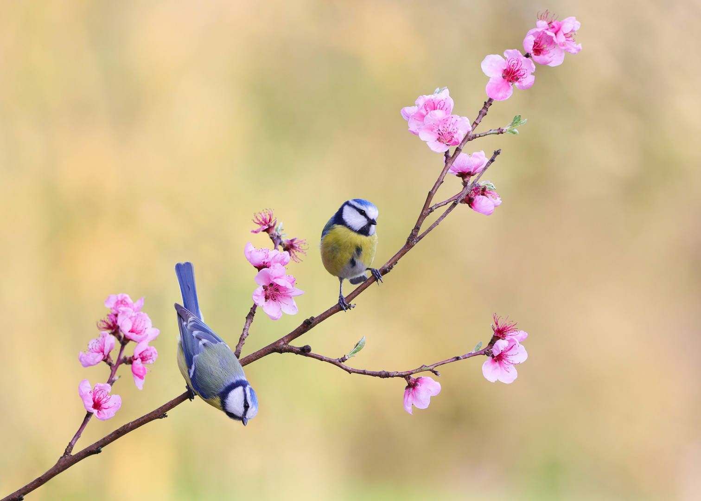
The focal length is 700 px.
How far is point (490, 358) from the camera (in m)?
0.447
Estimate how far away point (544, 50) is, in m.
0.445
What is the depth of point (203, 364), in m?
0.591
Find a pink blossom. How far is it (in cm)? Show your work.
Location: (275, 292)
Opposite edges: (269, 267), (281, 317)
Size in pixels = √((281 − 269)² + (317 − 267)²) = 51 px
Actual size ≈ 3.2 cm
Depth = focal length × actual size / size in pixels = 700 × 3.2 / 51 = 43.9 cm
